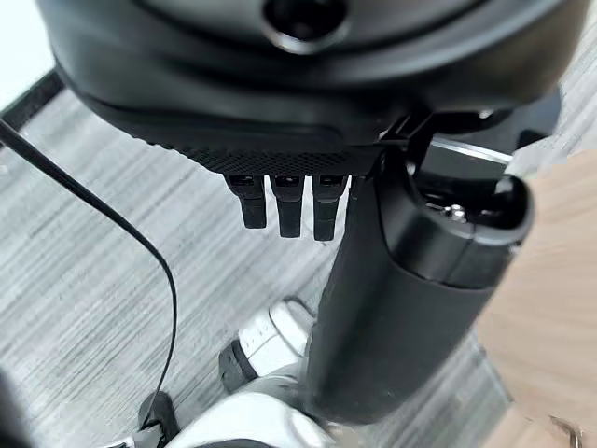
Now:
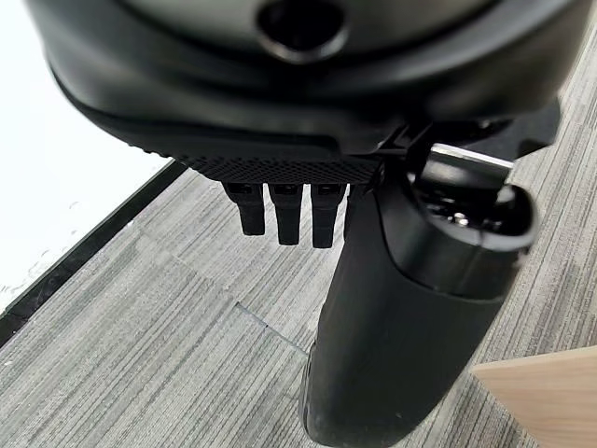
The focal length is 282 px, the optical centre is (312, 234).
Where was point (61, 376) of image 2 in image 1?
[57, 188]
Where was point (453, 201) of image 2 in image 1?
on the gripper
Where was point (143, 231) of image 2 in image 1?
hidden
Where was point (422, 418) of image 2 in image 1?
on the gripper
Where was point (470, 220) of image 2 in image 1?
on the gripper
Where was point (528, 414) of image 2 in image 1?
hidden
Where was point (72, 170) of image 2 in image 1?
out of view
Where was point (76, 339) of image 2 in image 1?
[70, 159]
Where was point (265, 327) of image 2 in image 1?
hidden
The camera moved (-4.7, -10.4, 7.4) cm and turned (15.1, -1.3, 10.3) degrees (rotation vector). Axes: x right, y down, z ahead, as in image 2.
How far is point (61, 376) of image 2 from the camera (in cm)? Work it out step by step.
Same point in image 1: (57, 188)
Lens distortion: small
With the camera's turn undone = (57, 188) rotated by (-15.1, 1.3, -10.3) degrees = (68, 308)
Disparity in y = 308 - 376 = -68 px
Pixels from centre = 308 - 234 = 74 px
Depth = (focal length * move down - pixels from centre * move ahead) / disparity = (282 * (-10.4) - 74 * 7.4) / (-68) = (-2932.8 - 547.6) / (-68) = -3480.4 / (-68) = 51.2 cm
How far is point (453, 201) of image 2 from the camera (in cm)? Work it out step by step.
Same point in image 1: it moves with the camera, so can't triangulate
Depth by eye ~ 6.3 cm
